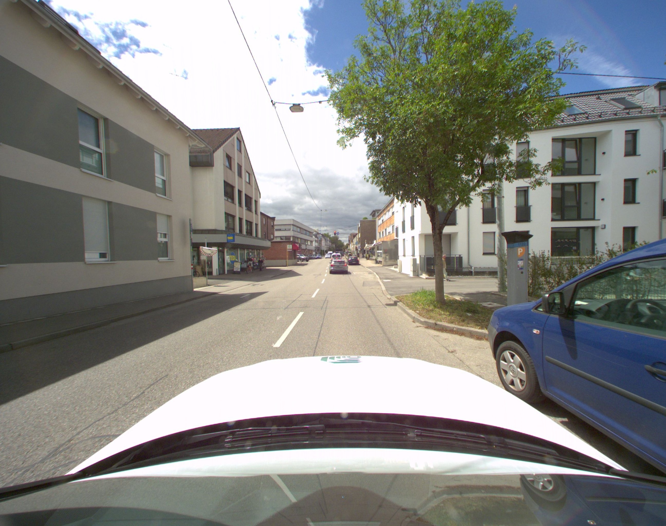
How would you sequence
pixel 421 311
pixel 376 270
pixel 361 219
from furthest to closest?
pixel 361 219, pixel 376 270, pixel 421 311

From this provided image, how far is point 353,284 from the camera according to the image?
1557 cm

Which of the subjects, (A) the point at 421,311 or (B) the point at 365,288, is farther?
(B) the point at 365,288

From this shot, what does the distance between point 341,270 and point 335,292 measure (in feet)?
42.3

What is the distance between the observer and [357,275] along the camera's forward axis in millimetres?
22748

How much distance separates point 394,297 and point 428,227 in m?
10.6

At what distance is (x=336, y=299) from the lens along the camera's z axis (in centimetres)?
985

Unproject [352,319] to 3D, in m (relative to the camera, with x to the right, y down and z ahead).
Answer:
(0.38, 1.49, 6.47)

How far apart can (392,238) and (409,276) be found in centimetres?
2196

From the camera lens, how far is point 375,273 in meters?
23.2

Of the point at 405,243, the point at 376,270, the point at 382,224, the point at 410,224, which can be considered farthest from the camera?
the point at 382,224

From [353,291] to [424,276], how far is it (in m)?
7.94

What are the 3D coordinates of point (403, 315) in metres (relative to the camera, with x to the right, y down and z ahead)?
(1.79, 1.44, 6.80)

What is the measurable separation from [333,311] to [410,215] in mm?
15829

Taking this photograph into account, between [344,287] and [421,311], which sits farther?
[344,287]

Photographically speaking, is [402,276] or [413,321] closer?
[413,321]

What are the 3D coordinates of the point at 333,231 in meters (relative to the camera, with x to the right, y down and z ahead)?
(-0.81, -6.45, 54.47)

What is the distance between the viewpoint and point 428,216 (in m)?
7.91

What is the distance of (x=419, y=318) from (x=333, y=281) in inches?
446

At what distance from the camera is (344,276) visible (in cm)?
2171

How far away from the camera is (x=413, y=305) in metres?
7.48

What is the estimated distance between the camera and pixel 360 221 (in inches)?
2829

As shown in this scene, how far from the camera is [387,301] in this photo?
9037mm
